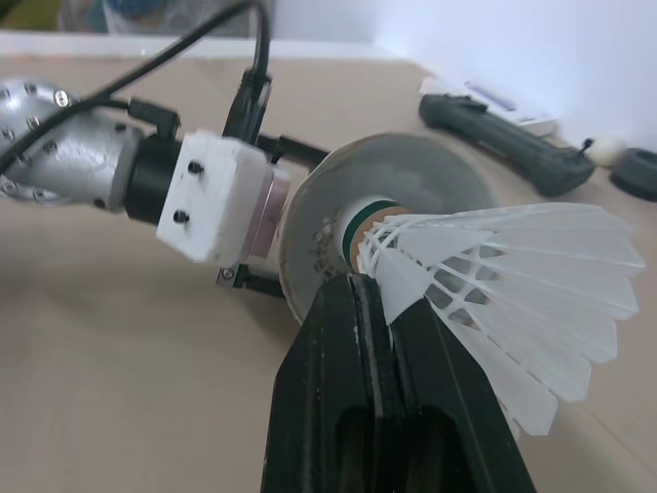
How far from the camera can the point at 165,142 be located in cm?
20.1

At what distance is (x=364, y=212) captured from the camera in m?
0.131

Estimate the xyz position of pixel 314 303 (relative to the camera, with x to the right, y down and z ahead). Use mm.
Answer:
(-2, 11, 76)

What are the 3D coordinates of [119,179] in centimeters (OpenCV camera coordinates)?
(-9.8, -3.2, 19.0)

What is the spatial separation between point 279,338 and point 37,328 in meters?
0.125

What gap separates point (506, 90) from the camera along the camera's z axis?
2.055 feet

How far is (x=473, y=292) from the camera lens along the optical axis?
0.112 metres

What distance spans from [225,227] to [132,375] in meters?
0.100

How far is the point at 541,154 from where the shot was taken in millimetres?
428

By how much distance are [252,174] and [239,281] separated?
7.7 centimetres

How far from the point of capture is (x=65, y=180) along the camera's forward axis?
18.7 centimetres

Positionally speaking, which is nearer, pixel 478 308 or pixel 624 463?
pixel 478 308

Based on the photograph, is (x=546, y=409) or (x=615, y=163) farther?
(x=615, y=163)

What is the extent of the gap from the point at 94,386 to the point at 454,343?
0.610 feet

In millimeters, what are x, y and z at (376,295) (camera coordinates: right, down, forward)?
(9, 9, 76)

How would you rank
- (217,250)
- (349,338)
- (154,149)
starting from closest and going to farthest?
(349,338)
(217,250)
(154,149)

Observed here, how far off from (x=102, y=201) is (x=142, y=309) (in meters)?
0.066

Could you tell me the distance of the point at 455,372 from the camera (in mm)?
62

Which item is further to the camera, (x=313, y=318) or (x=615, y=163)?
(x=615, y=163)

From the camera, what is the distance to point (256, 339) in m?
0.224

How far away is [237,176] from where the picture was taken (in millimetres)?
152

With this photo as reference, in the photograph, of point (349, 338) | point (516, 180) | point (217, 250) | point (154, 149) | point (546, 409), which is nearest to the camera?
point (349, 338)

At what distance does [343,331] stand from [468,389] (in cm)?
2.1
